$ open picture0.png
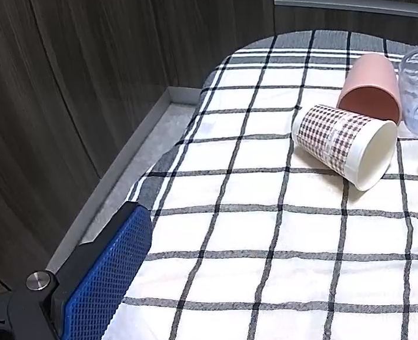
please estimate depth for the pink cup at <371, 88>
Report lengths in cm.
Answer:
The pink cup at <371, 88> appears at a camera distance of 35.5 cm.
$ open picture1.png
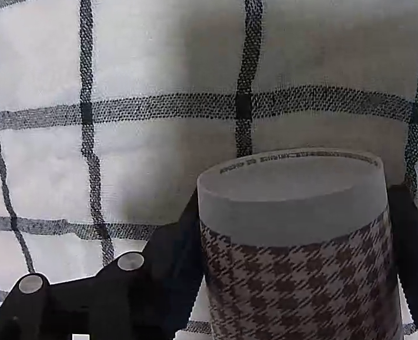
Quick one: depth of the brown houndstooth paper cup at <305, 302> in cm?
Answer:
The z-distance from the camera to the brown houndstooth paper cup at <305, 302> is 7.8 cm.
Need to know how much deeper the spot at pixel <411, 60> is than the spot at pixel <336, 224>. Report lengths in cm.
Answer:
Compared with the spot at pixel <336, 224>, the spot at pixel <411, 60> is farther from the lens by 2.1 cm.
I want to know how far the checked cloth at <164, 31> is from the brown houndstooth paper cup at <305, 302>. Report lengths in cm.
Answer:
The distance separating the checked cloth at <164, 31> and the brown houndstooth paper cup at <305, 302> is roughly 9.2 cm.
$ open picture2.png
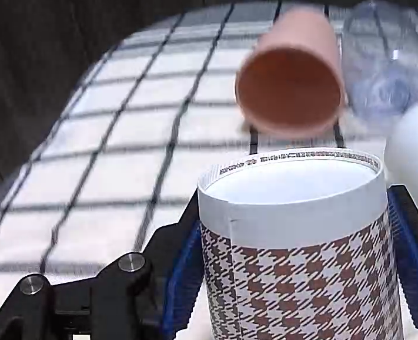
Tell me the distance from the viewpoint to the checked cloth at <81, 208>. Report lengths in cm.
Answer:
The camera is separated from the checked cloth at <81, 208> by 23.7 cm.
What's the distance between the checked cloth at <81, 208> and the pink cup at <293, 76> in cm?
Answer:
The vector from the checked cloth at <81, 208> to the pink cup at <293, 76> has a length of 17.5 cm.
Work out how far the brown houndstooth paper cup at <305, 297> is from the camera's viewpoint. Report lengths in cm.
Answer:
The image puts the brown houndstooth paper cup at <305, 297> at a depth of 7.7 cm.
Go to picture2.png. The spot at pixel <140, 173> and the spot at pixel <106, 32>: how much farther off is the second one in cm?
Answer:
Taking the spot at pixel <140, 173> as the reference, the spot at pixel <106, 32> is farther away by 66.7 cm.
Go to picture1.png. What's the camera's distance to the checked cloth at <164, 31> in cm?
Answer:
Relative to the camera, the checked cloth at <164, 31> sits at a depth of 11.4 cm.
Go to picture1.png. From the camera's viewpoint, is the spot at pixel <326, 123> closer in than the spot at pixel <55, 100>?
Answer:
yes
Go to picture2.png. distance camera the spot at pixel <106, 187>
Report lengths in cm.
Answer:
Measured from the camera, the spot at pixel <106, 187> is 24.8 cm away.
